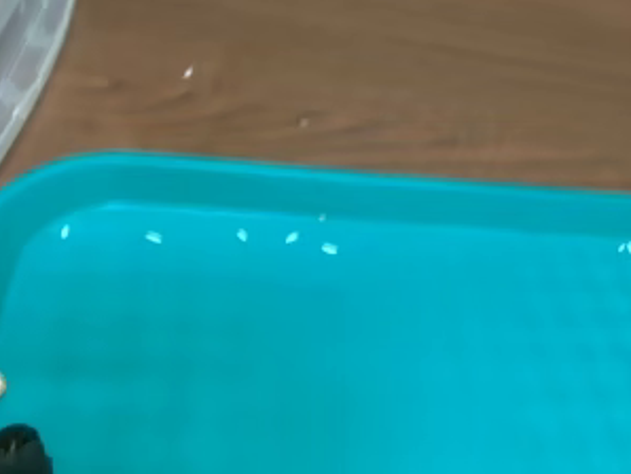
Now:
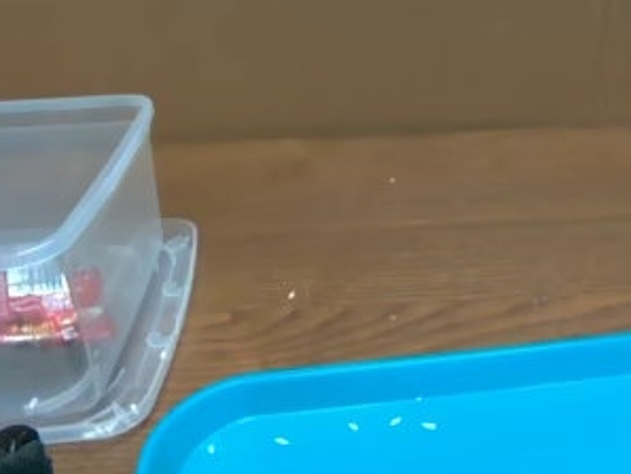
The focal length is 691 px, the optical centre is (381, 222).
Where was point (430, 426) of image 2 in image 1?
[331, 251]
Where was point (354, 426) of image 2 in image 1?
[243, 235]
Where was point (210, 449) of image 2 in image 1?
[63, 233]
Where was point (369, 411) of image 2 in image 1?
[262, 222]
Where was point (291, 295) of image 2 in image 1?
[187, 73]
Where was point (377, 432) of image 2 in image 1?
[267, 248]
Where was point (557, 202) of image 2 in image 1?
[503, 37]
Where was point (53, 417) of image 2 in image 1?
out of view
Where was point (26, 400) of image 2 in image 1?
out of view
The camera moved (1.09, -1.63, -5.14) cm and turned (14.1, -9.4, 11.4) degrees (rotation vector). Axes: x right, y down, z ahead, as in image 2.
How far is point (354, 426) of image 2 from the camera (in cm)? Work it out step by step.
Match in image 1: (243, 235)
Lens distortion: small
Without the rotation = (243, 235) rotated by (-14.1, 9.4, -11.4) degrees = (377, 424)
Disparity in x = 377 - 354 = 23 px
Pixels from centre = 377 - 381 = -4 px
Depth = (focal length * move right - pixels from centre * move ahead) / disparity = (691 * 1.09 - (-4) * (-5.14)) / 23 = (753.19 - 20.56) / 23 = 732.63 / 23 = 31.9 cm
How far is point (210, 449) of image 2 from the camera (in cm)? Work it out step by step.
Match in image 1: (63, 233)
Lens distortion: small
Without the rotation = (63, 233) rotated by (-14.1, 9.4, -11.4) degrees = (206, 453)
Disparity in x = 206 - 210 = -4 px, too small to triangulate
Estimated depth ≈ 31.2 cm
